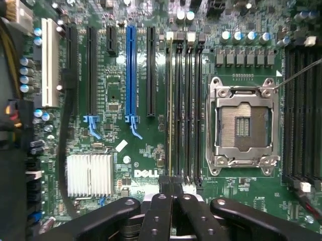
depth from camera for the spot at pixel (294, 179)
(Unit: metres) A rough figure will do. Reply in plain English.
The distance between the lens and the spot at pixel (294, 179) is 0.20 metres.
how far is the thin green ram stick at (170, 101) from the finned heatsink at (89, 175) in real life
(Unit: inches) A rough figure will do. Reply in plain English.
The distance from the finned heatsink at (89, 175) to the thin green ram stick at (170, 101) is 4 inches.
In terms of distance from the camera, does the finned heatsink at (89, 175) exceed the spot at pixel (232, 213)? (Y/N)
Y
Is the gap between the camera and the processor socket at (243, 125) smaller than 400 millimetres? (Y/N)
Y
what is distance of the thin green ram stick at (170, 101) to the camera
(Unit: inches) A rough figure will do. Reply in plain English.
The thin green ram stick at (170, 101) sits 8 inches from the camera.
